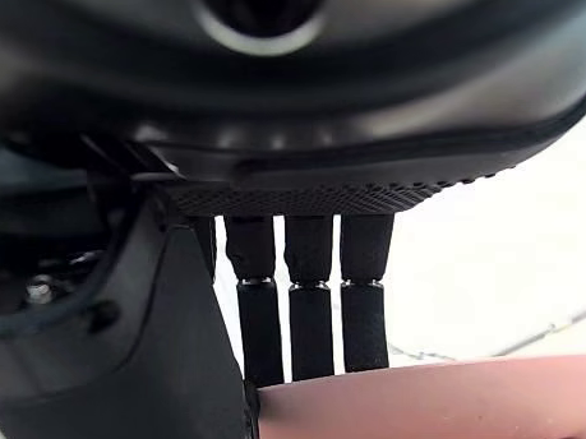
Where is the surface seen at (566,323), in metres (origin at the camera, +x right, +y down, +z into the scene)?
(0.337, 0.129, 0.466)

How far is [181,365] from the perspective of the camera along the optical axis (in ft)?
0.203

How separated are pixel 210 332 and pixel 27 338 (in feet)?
0.098

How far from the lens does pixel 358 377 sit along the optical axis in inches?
4.06

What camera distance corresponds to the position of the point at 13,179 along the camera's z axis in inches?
2.06

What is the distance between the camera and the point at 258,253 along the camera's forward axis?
0.129 meters

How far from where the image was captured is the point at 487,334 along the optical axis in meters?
0.480

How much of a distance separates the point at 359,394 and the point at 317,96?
3.23 inches

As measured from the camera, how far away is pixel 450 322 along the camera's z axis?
19.35 inches

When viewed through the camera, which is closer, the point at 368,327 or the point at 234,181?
the point at 234,181

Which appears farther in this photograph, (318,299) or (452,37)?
(318,299)

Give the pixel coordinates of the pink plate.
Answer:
(457,406)

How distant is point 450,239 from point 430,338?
135 mm

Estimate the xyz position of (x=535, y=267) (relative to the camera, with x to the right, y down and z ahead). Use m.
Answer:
(0.311, 0.062, 0.492)

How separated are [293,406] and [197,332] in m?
0.050

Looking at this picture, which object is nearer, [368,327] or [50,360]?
[50,360]

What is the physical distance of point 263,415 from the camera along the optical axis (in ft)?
0.331

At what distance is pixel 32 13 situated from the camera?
0.042 meters
